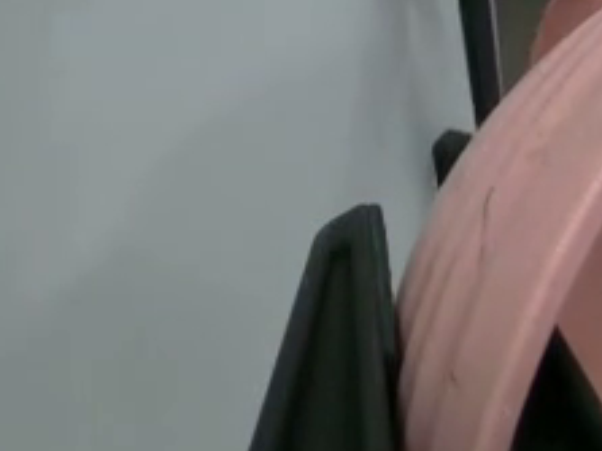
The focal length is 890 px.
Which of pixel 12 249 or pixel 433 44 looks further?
pixel 433 44

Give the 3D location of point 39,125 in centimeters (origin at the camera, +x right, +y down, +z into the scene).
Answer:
(-4.9, -1.8, 17.1)

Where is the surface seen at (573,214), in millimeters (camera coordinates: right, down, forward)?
(23, -1, 74)

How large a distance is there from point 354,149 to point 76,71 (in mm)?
94

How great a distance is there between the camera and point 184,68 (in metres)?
0.194

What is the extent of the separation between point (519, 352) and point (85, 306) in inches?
5.22

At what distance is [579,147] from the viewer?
0.262ft

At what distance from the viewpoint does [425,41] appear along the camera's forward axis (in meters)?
0.260

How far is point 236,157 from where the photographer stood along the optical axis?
0.212m

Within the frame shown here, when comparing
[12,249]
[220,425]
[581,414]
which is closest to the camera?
[581,414]

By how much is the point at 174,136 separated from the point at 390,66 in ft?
0.261

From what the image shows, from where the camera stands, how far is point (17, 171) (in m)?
0.169

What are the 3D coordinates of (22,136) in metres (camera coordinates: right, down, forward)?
(-0.051, -0.016, 0.169)

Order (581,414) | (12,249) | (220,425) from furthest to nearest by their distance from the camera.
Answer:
(220,425), (12,249), (581,414)

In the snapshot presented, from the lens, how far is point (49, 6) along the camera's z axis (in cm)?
16.6

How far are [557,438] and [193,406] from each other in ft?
0.494

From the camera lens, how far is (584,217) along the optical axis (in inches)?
2.89

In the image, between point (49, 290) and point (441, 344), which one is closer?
point (441, 344)

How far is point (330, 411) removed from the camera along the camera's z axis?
0.086 meters

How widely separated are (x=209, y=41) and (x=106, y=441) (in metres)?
0.093

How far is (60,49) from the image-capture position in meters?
0.170

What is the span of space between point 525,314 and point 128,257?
5.26 inches

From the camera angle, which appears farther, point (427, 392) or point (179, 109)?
point (179, 109)
